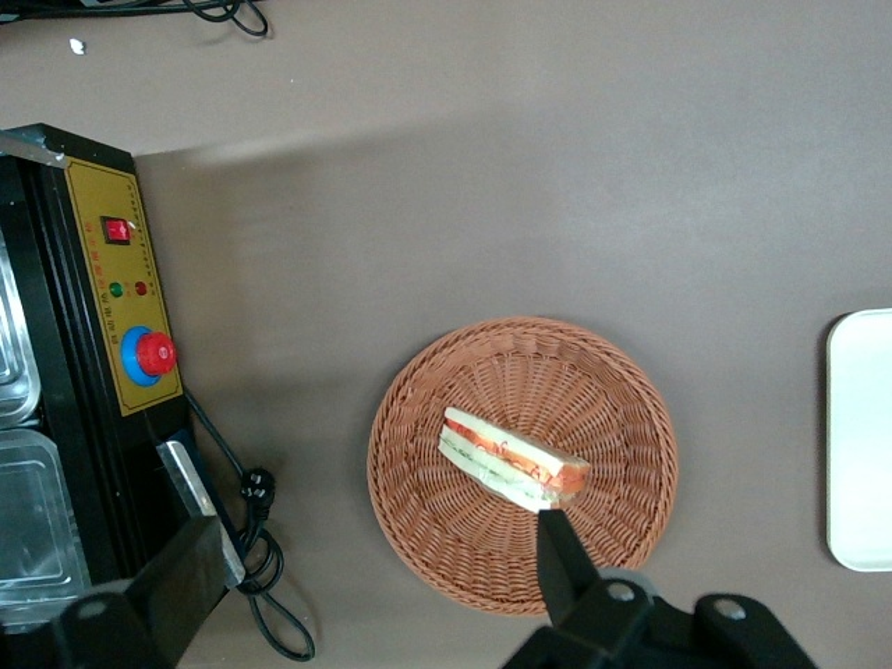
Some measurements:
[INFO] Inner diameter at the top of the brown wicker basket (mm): 273 mm
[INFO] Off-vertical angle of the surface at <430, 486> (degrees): 87°
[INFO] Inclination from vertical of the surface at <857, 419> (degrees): 84°
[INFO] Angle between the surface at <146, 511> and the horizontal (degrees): 90°
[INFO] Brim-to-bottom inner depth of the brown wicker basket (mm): 43 mm
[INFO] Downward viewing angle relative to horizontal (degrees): 82°
